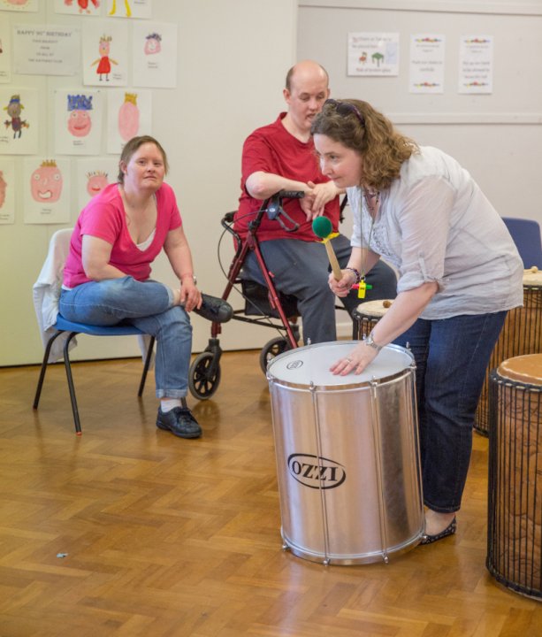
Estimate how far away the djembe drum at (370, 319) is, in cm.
331.4
